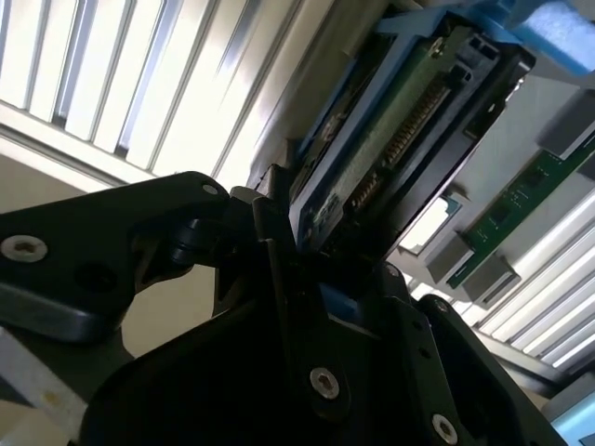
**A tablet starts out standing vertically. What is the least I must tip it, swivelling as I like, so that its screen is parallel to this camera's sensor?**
around 59 degrees

